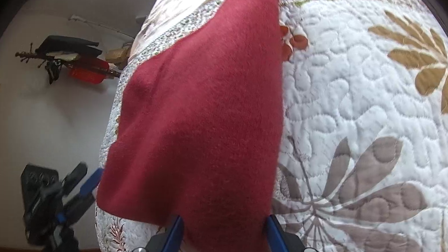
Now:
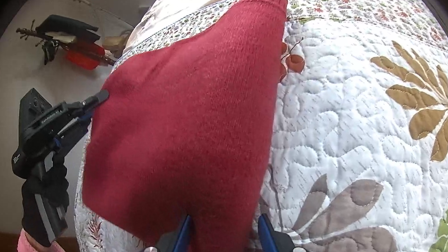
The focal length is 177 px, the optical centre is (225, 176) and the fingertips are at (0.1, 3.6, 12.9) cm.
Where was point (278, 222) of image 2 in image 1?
[306, 191]
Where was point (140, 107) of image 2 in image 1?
[154, 103]
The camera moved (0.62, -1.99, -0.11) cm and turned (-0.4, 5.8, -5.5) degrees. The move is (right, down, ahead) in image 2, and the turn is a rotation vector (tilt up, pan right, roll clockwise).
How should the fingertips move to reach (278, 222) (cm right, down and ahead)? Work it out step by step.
Match in image 1: (306, 191)
Lens distortion: small
Without the rotation = (306, 191) rotated by (0.4, -5.8, 5.5) degrees = (284, 196)
Disparity in y = 196 − 222 = -26 px
Pixels from centre = 196 − 176 = 20 px
Depth = (focal length × move down − pixels from centre × move ahead) / disparity = (177 × (-1.99) − 20 × (-0.11)) / (-26) = (-352.23 − (-2.2)) / (-26) = -350.03 / (-26) = 13.5 cm
Right of the camera ≈ 4.3 cm
Down from the camera ≈ 3.8 cm
From the fingertips = (right, down, depth) − fingertips = (4.3, 3.8, 13.5) − (0.1, 3.6, 12.9) = (4.2, 0.2, 0.6) cm
Is that point where the fingertips would close? maybe
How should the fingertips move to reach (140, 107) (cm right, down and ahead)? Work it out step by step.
Match in image 1: (154, 103)
Lens distortion: too large to triangulate
Depth by eye ≈ 16.7 cm
Right of the camera ≈ -9.3 cm
Down from the camera ≈ -7.5 cm
From the fingertips = (right, down, depth) − fingertips = (-9.3, -7.5, 16.7) − (0.1, 3.6, 12.9) = (-9.4, -11.1, 3.8) cm
Is that point where the fingertips would close? no
